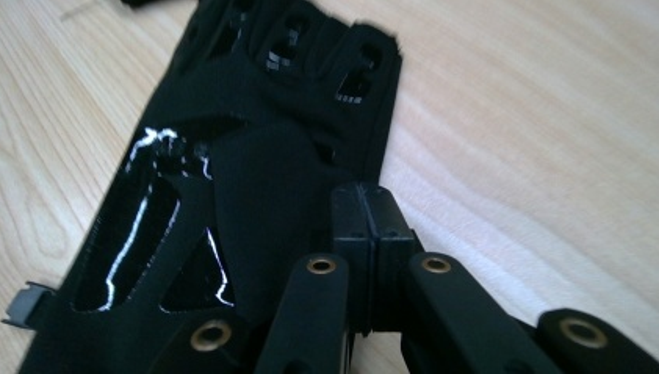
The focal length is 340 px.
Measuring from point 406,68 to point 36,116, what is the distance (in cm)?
16.4

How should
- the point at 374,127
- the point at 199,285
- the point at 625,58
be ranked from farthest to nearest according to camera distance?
the point at 625,58, the point at 374,127, the point at 199,285

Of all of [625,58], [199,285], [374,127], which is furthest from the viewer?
[625,58]

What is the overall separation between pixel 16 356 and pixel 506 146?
0.564 ft

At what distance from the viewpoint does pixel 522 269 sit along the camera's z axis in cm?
11.6

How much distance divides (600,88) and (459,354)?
0.501 ft

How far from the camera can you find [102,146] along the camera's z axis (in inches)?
5.57

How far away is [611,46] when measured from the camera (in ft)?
0.504

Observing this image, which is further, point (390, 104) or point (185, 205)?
point (390, 104)

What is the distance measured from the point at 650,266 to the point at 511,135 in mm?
64

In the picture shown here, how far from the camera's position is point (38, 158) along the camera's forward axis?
14.0cm

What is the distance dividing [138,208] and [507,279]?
0.125m

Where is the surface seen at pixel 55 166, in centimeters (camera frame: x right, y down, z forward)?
(-11.2, -0.8, 13.8)

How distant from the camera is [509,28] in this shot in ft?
0.524

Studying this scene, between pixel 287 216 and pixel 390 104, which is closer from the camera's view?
pixel 287 216

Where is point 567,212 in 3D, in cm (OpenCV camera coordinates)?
(8.7, 0.9, 12.4)

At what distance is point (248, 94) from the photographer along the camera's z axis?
133 mm

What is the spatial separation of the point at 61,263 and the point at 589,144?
0.204 m

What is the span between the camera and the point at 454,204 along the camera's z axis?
0.126 meters

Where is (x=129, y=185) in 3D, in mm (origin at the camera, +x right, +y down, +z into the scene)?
(-69, -1, 116)

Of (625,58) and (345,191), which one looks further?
(625,58)

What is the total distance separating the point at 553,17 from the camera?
16.2cm

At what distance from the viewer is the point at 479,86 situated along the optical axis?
147 mm
